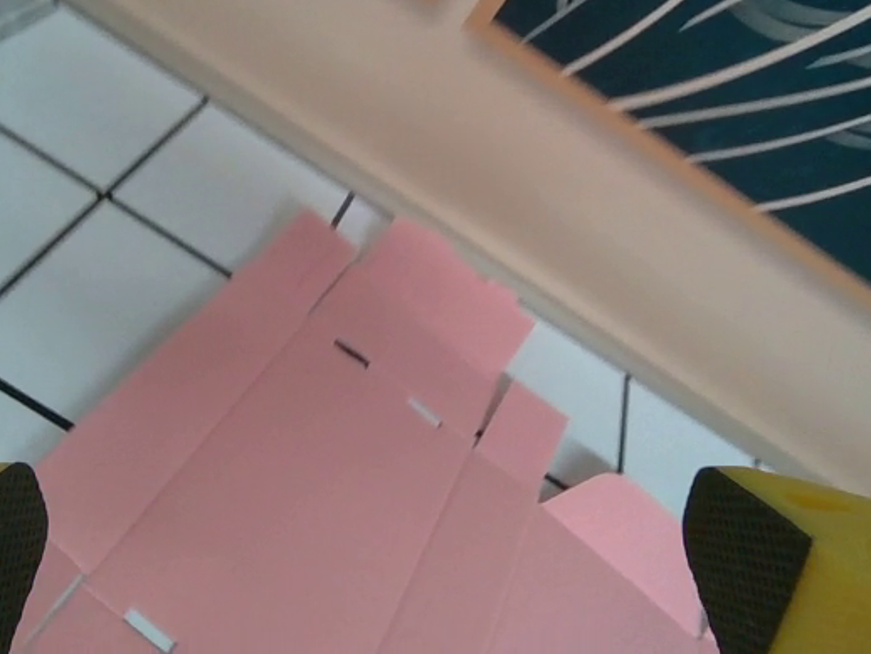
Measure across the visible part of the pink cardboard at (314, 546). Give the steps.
True size ≈ 9.9 cm
Endpoints: (199, 449), (392, 611)
Size in pixels = √((392 - 199)² + (611 - 449)²) = 252 px
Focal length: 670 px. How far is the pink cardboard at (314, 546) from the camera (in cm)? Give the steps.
Distance = focal length · true size / size in pixels = 670 · 9.9 / 252 = 26.3 cm
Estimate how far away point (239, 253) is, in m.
0.327
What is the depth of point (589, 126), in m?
0.358
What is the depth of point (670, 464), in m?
0.374
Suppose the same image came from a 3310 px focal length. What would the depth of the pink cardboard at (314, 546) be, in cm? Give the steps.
Distance = focal length · true size / size in pixels = 3310 · 9.9 / 252 = 130.0 cm
